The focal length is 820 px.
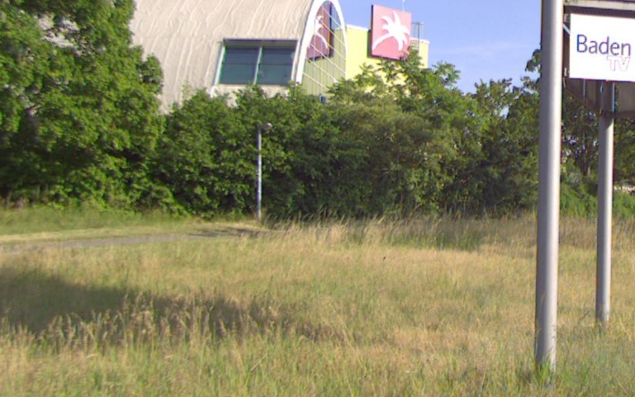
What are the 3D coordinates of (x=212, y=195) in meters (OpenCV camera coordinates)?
(-3.58, -0.11, 30.51)

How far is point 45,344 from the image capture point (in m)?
8.07

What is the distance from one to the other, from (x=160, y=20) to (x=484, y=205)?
26600mm

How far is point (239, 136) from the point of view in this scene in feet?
101

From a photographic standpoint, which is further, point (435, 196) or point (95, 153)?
point (435, 196)

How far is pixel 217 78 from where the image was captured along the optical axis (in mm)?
52726

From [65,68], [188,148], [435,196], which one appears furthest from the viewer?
[435,196]

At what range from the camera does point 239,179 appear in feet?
99.4

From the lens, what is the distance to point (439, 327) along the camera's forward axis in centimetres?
928

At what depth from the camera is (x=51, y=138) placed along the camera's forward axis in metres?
29.9

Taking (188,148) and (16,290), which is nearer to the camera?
(16,290)

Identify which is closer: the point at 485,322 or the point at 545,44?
the point at 545,44

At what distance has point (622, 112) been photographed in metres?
8.50

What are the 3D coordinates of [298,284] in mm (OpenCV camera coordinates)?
(-251, 1259, 12805)

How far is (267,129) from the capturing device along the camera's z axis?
30596 mm

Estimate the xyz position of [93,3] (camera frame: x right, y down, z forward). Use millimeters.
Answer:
(-6808, -5874, 27655)

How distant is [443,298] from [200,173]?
824 inches

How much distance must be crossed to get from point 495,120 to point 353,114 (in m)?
10.00

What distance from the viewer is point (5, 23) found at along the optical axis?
25293 mm

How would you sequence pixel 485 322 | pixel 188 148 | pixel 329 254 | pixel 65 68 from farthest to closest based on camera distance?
pixel 188 148, pixel 65 68, pixel 329 254, pixel 485 322

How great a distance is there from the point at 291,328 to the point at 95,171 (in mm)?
23572

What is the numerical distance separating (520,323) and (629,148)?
2406 centimetres

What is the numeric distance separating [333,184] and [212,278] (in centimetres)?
2076
